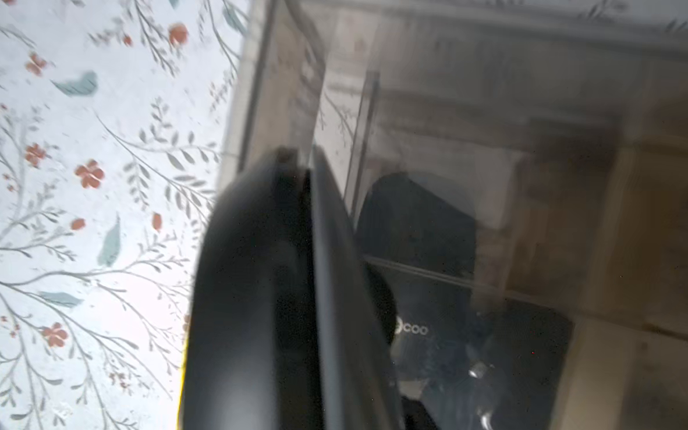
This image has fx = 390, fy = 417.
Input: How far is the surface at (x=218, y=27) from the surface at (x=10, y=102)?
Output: 13.3 cm
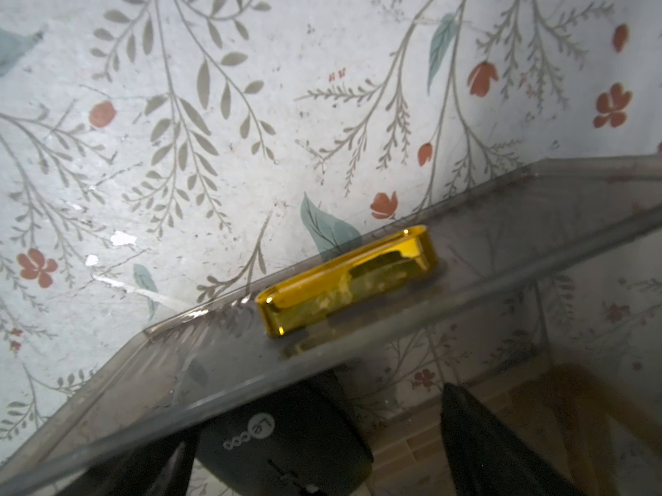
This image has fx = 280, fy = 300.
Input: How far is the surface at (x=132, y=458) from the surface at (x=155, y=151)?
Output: 8.5 cm
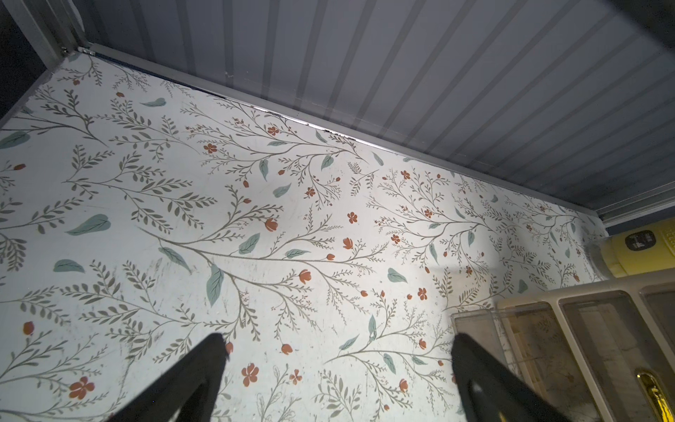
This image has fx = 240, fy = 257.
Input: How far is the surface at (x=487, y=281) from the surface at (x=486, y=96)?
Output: 28.5 cm
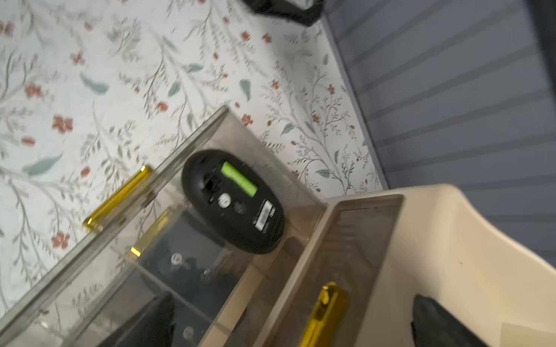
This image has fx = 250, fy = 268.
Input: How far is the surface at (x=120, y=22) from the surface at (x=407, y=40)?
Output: 43.5 cm
